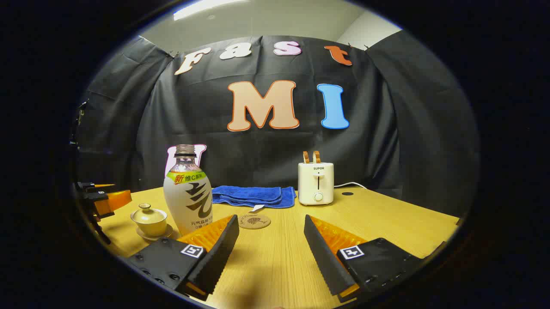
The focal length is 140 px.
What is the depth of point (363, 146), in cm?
67.5
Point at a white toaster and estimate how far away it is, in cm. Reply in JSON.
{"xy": [315, 182], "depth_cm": 44.4}
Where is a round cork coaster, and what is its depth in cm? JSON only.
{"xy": [254, 222], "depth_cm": 35.7}
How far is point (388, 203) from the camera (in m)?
0.352
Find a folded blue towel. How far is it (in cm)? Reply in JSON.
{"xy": [253, 195], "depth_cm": 57.5}
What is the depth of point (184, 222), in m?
0.131
